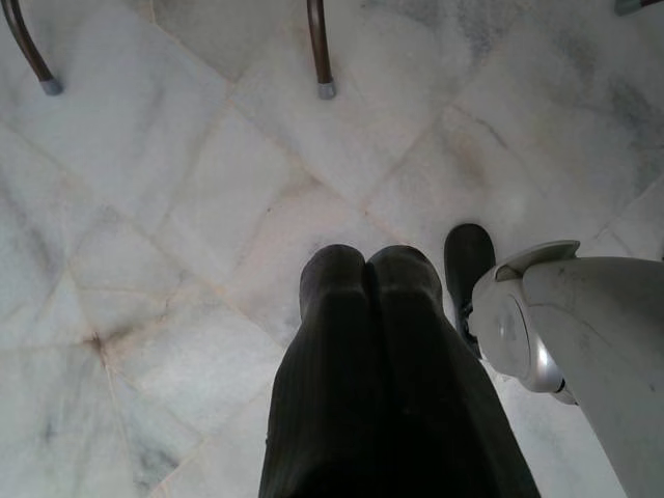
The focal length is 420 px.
Prompt: Range to the pale marble tile floor at x=156, y=258? Use inches. Answer in a sentence.
Response: The pale marble tile floor at x=156, y=258 has a depth from the camera of 27.1 inches.

Prompt: What is the depth value of point x=103, y=446? Use inches. Answer in a sentence.
Response: The depth at point x=103, y=446 is 29.2 inches.

Prompt: Give me the depth of point x=63, y=143. Use inches. Answer in a sentence.
Response: From the viewpoint of this photo, point x=63, y=143 is 27.3 inches away.

Prompt: Point x=119, y=371 further away than point x=549, y=312? (Y/N)
Response: Y

Prompt: How far away does point x=261, y=254 sit from the point where this was shot? Use inches. Answer in a sentence.
Response: From the viewpoint of this photo, point x=261, y=254 is 26.0 inches away.

Prompt: Estimate the real-world distance between point x=549, y=312 and the pale marble tile floor at x=156, y=258. Use inches. Answer in a sentence.
Response: The direct distance between point x=549, y=312 and the pale marble tile floor at x=156, y=258 works out to 24.1 inches.

Prompt: Distance of point x=387, y=98 from the lens? Use inches. Answer in a sentence.
Response: The distance from the camera to point x=387, y=98 comes out to 24.3 inches.

Prompt: Could you estimate how far point x=95, y=95 is from the camera? Use inches. Answer in a sentence.
Response: From where the picture was taken, point x=95, y=95 is about 26.8 inches away.

